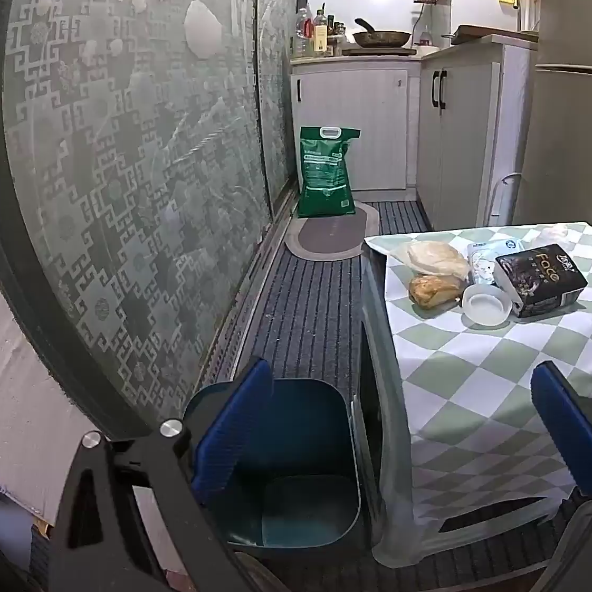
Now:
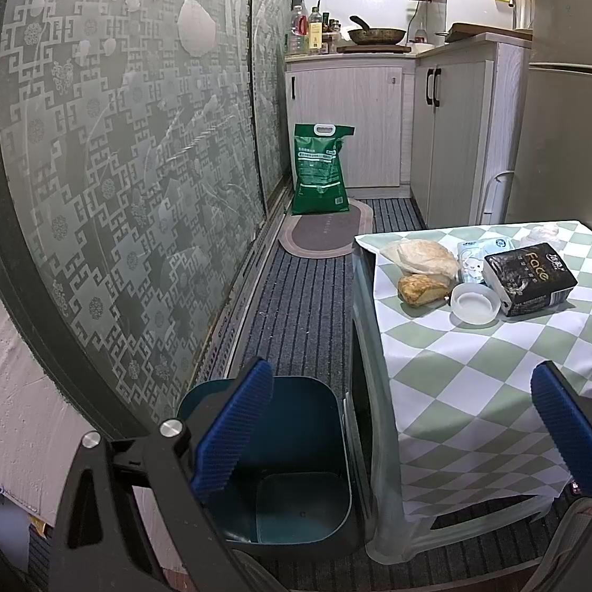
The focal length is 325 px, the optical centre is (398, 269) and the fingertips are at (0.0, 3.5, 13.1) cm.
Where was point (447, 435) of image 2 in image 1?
[460, 436]
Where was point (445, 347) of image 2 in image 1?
[458, 349]
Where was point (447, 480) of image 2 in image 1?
[458, 482]
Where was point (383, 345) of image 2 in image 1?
[396, 346]
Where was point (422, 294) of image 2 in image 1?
[433, 296]
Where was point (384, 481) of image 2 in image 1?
[393, 484]
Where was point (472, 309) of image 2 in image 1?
[484, 310]
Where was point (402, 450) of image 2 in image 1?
[414, 452]
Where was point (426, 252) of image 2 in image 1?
[436, 254]
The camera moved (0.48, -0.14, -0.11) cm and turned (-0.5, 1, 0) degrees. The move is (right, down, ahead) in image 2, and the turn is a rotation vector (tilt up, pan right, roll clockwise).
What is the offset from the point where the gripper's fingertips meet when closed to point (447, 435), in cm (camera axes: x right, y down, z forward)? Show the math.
In image 1: (460, 436)
Lens distortion: too large to triangulate
Depth by eye: about 19.2 cm
Right of the camera: about 3.2 cm
Down from the camera: about 10.9 cm
From the fingertips = (right, down, depth) - fingertips = (3.2, 10.9, 19.2) - (0.0, 3.5, 13.1) = (3.2, 7.4, 6.1) cm
Would closing now pinch that exact spot? no
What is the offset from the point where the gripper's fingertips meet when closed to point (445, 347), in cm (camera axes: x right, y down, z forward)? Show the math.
In image 1: (458, 349)
Lens distortion: small
Corrected for the turn = (458, 349) rotated by (0.5, -1, 0) degrees = (452, 346)
Parallax in x = 452 - 445 = 7 px, too small to triangulate
Depth by eye: about 21.6 cm
Right of the camera: about 3.2 cm
Down from the camera: about 5.4 cm
From the fingertips = (right, down, depth) - fingertips = (3.2, 5.4, 21.6) - (0.0, 3.5, 13.1) = (3.2, 1.9, 8.5) cm
Would closing now pinch that exact spot? no
